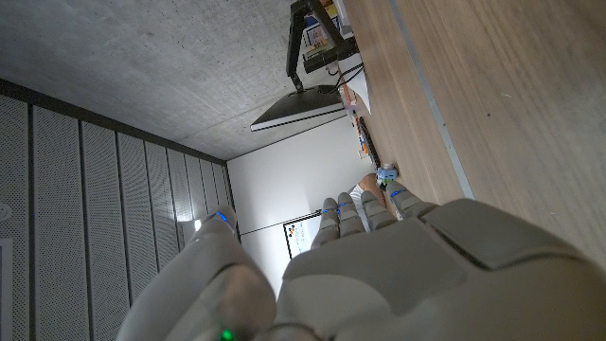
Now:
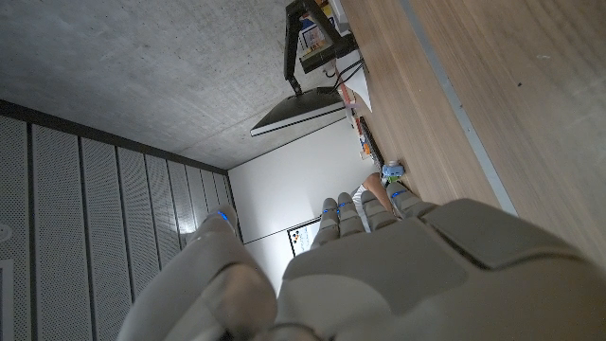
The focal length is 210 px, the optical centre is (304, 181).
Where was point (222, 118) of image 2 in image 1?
[223, 110]
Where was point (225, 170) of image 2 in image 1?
[224, 160]
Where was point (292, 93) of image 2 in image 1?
[293, 89]
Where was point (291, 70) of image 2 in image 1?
[293, 67]
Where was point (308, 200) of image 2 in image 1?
[305, 195]
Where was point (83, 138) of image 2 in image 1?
[84, 122]
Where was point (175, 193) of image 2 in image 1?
[174, 183]
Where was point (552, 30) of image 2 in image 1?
[512, 74]
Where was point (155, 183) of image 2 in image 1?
[154, 172]
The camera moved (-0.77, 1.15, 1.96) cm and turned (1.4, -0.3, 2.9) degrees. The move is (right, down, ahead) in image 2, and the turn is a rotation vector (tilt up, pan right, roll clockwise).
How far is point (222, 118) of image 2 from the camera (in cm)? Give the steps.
Same point in image 1: (223, 110)
Lens distortion: small
Without the rotation = (223, 110) rotated by (-1.4, 0.3, -2.9) degrees = (222, 120)
Shift in y = 120 − 118 = 2 px, too small to triangulate
Depth by eye ≈ 170.0 cm
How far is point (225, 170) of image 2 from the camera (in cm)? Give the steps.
Same point in image 1: (224, 160)
Lens distortion: small
Without the rotation = (224, 160) rotated by (-1.4, 0.3, -2.9) degrees = (225, 169)
Shift in y = 169 − 170 = -1 px, too small to triangulate
Depth by eye ≈ 261.9 cm
